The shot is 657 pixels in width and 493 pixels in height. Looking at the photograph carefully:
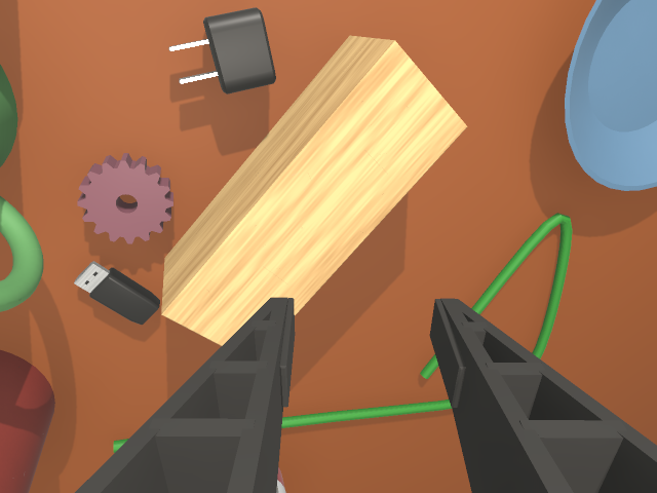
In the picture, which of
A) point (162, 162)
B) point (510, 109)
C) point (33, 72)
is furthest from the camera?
point (510, 109)

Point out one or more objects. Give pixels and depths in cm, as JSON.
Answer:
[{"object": "gear", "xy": [119, 211], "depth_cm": 20.7}, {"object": "plug", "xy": [236, 50], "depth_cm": 18.5}, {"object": "block", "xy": [310, 189], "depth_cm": 18.5}]

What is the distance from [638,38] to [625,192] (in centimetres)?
9.9

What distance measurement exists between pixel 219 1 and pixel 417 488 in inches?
14.94

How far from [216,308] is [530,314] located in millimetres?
238

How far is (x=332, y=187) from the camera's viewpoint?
0.19 meters

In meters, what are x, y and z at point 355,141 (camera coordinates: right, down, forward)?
(0.011, -0.041, 0.181)

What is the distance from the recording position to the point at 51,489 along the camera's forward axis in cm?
28.0

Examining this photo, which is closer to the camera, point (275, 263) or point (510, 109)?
point (275, 263)

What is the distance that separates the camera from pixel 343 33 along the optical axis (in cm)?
21.4

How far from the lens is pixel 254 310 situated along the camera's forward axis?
20.2cm

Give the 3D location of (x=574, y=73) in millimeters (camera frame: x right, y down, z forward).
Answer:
(124, -87, 233)

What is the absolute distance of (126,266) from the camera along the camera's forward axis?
0.764 ft

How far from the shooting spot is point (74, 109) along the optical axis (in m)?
0.20

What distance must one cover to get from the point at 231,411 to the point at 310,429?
25.1cm

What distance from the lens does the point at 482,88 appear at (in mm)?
246

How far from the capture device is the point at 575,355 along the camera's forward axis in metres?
0.37

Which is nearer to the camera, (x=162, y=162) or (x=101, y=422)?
(x=162, y=162)
